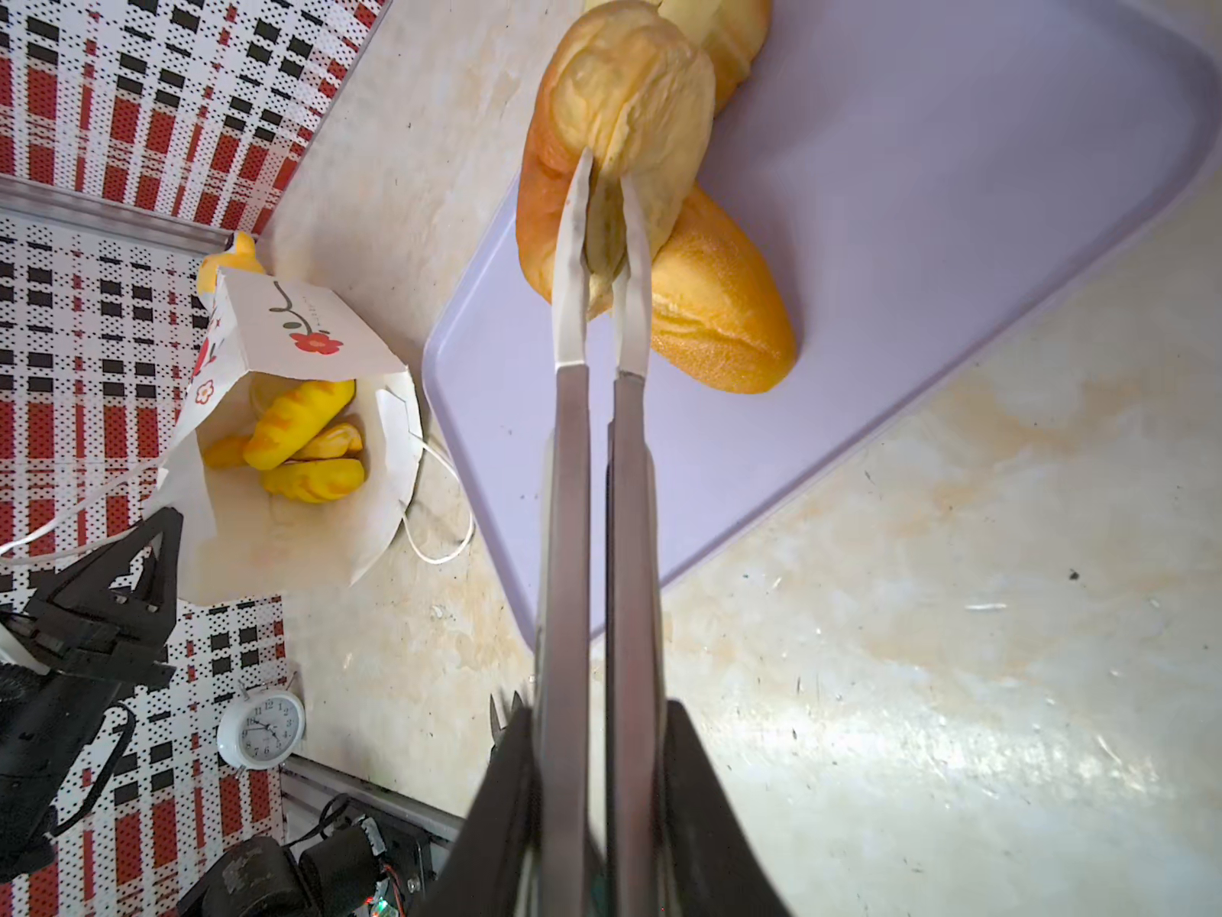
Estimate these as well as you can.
Based on the photo, the length of the paper bag at <260, 542> is estimated at twenty-six centimetres.
Looking through the camera, the brown round bun at <627, 90> is about fourteen centimetres away.
The camera sees the lilac tray at <948, 147> at a depth of nineteen centimetres.
The paper bag at <260, 542> appears at a camera distance of forty-six centimetres.
